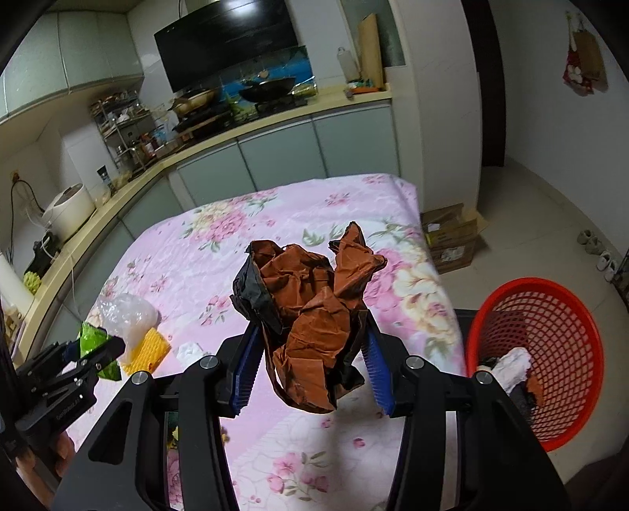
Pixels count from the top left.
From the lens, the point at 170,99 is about 1.180m away.
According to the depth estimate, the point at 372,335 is 0.097m from the camera.
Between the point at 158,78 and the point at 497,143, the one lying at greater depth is the point at 497,143.
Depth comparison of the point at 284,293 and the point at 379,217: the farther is the point at 379,217.
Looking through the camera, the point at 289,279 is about 0.106m away.
